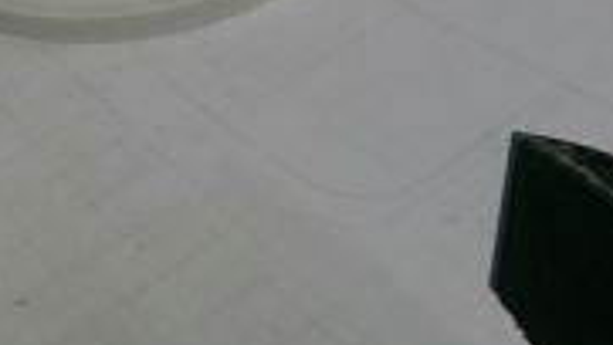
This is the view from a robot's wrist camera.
Input: What's the distance from my viewpoint to the spot at pixel (336, 285)?
Output: It's 20.6 cm away.
Input: Now determine: the spot at pixel (18, 15) or the spot at pixel (381, 302), which is farther from the camera?
Output: The spot at pixel (18, 15) sits farther back.
Input: Which of the spot at pixel (171, 72) or the spot at pixel (530, 251) is the shorter distance from the camera?
Output: Should be the spot at pixel (530, 251).
